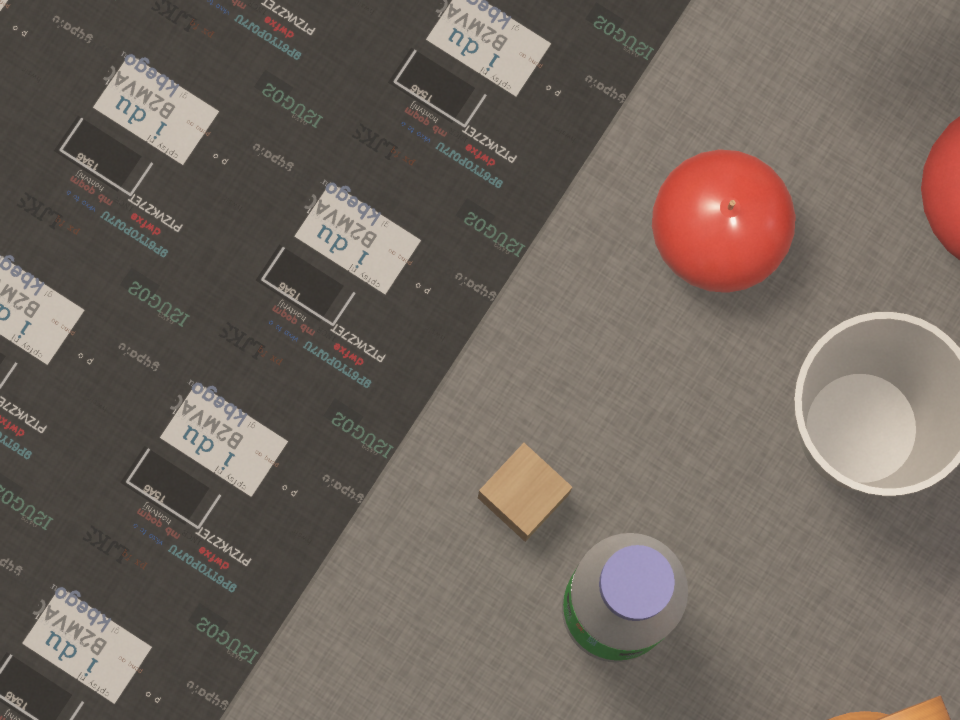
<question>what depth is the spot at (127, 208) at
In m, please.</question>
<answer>2.19m.</answer>
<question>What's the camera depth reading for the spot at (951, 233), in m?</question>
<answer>1.41m.</answer>
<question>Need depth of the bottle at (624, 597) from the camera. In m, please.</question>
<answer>1.29m.</answer>
